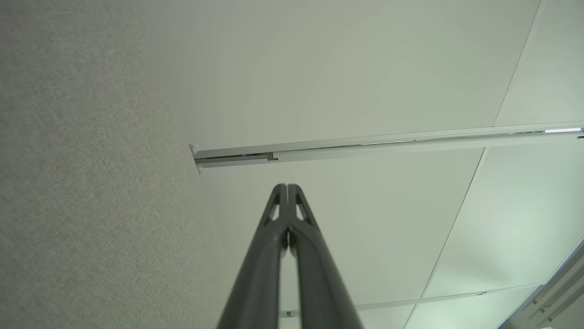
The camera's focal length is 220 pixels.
1. How far does the camera sit from pixel (218, 66), in centimetres? Roughly is fine. Number only.
57
2. depth of pixel (287, 178) relative to pixel (58, 101), how much more
Answer in centimetres. Roughly is fine. Number only.
57
3. Give the depth of pixel (140, 224) relative to the camera. Answer in centimetres. Roughly is fine. Number only.
31
4. camera to pixel (477, 211) distance pls
Answer in centimetres. Roughly is fine. Number only.
88
5. Checking: how far is pixel (503, 213) from my camera right now, in centimetres? Roughly is fine. Number only.
89
6. Give me the direct distance from pixel (409, 123) to pixel (58, 101). Answer in centimetres. Roughly is fine. Number only.
78
